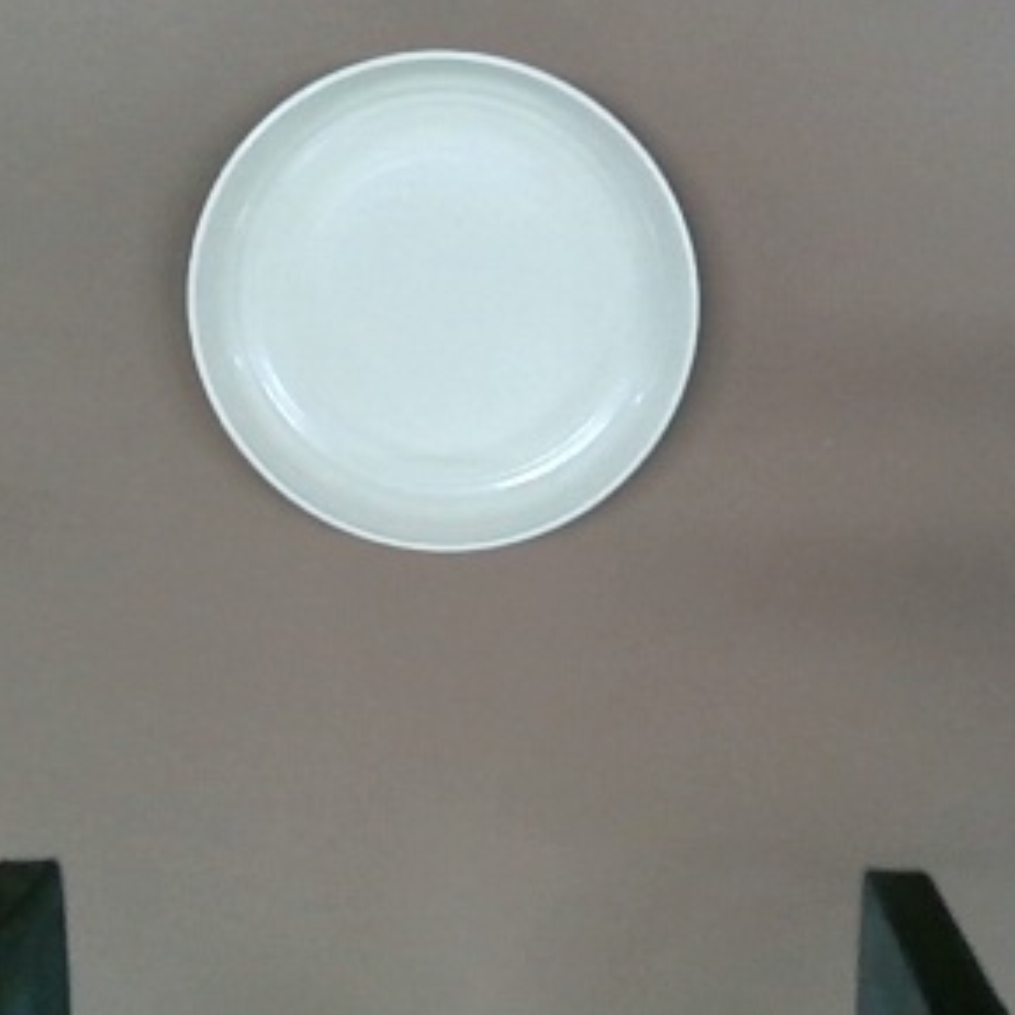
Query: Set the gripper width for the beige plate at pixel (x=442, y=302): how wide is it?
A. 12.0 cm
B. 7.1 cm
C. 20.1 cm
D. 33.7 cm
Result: C
